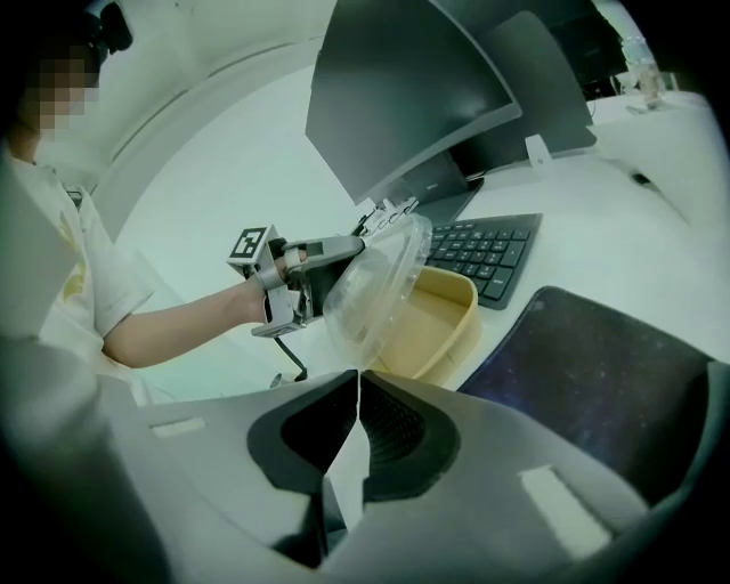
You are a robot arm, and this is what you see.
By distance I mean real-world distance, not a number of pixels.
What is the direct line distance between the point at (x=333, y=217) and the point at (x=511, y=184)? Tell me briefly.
It comes to 139.1 cm.
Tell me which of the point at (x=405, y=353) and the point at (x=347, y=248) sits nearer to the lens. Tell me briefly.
the point at (x=405, y=353)
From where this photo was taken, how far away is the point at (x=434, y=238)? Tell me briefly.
It's about 25.9 cm away.
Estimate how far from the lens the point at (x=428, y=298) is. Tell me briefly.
20.1 cm, roughly.
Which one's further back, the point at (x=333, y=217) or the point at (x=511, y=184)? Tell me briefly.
The point at (x=333, y=217) sits farther back.
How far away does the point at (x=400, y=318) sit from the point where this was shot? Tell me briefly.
The depth is 21.4 cm.
